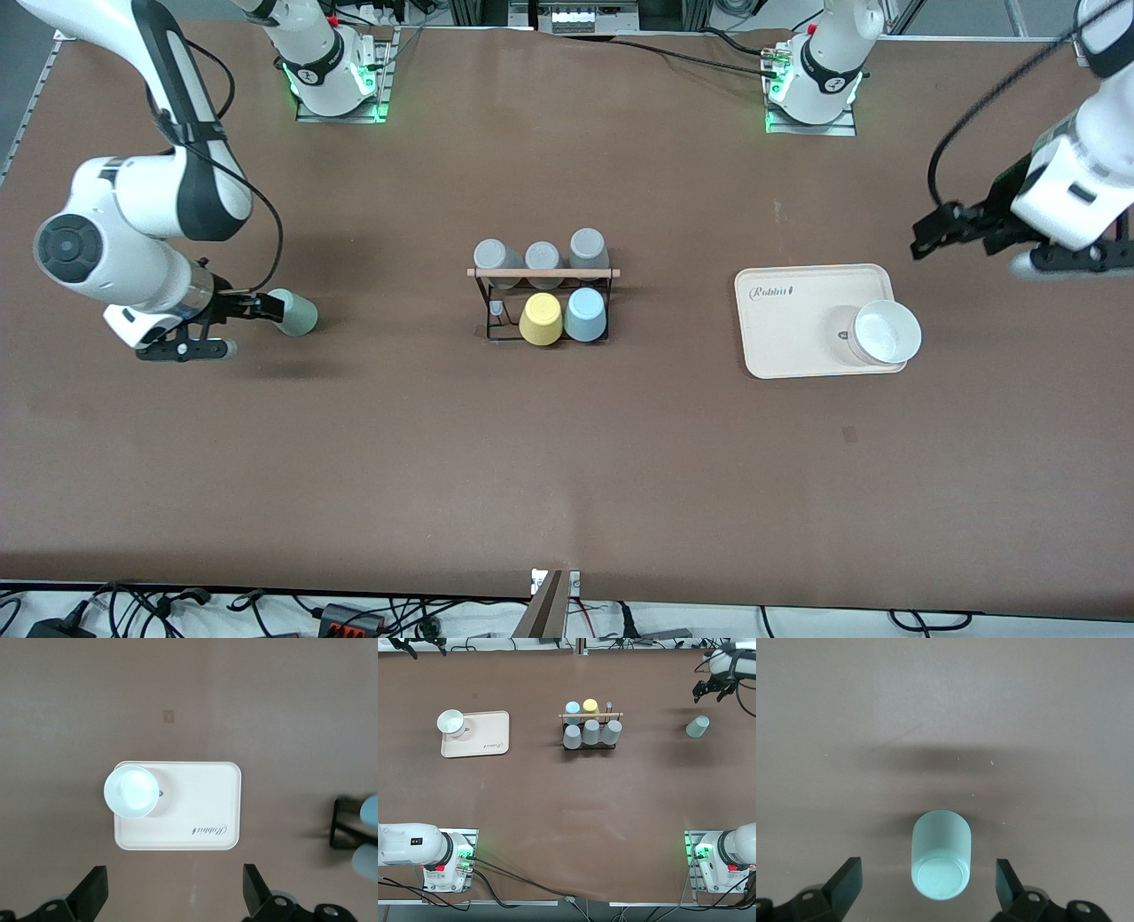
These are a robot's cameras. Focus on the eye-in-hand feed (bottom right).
### Along the gripper's forward direction, how far do the fingertips have left to the cup at (941,851)?
A. 8.3 centimetres
B. 4.9 centimetres
B

### How far left or right of the fingertips is the cup at (941,851)?
right by 0.6 centimetres

